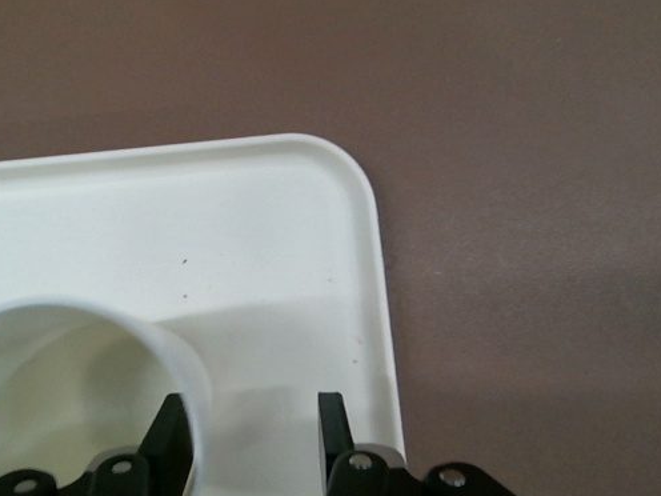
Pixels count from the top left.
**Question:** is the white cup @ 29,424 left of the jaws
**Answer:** Yes

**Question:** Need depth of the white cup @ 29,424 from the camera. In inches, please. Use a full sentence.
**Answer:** The distance between the camera and the white cup @ 29,424 comes out to 7.1 in.

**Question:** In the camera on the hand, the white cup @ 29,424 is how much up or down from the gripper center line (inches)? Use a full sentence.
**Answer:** The gripper-frame vertical offset from the gripper line to the white cup @ 29,424 comes out to 0.4 in down.

